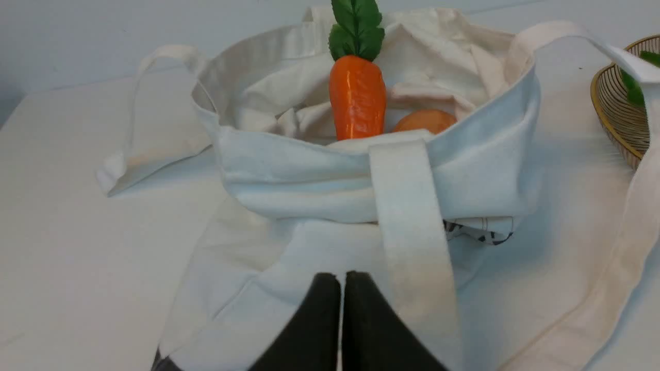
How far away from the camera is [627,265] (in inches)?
10.29

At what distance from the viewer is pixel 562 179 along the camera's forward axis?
328 millimetres

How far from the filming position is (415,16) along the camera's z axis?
0.350m

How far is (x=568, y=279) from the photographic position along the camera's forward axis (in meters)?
0.267

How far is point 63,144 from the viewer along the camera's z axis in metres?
0.474

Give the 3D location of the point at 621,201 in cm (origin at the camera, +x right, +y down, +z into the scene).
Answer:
(19.0, 0.7, 30.7)

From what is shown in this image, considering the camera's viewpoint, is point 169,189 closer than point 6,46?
Yes

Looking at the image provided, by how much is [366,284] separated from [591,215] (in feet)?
0.822

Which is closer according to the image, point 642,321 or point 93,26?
point 642,321

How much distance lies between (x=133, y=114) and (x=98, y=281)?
0.711 ft

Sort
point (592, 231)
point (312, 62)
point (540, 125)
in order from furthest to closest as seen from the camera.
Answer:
point (540, 125)
point (592, 231)
point (312, 62)

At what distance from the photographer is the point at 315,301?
0.319 ft

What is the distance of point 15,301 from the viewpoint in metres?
0.327

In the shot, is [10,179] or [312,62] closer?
[312,62]

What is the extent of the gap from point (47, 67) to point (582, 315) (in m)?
0.596

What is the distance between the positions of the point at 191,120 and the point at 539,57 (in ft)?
1.144

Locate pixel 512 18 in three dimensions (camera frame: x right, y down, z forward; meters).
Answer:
(0.198, -0.191, 0.515)

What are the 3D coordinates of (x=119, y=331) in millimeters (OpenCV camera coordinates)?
(-136, 89, 299)

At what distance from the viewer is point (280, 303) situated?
266mm

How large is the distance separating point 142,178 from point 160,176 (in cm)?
1.5

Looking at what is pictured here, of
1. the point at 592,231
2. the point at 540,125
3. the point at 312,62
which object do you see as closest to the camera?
the point at 312,62

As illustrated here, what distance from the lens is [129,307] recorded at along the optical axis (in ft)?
1.022

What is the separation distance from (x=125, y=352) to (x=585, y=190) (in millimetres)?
316
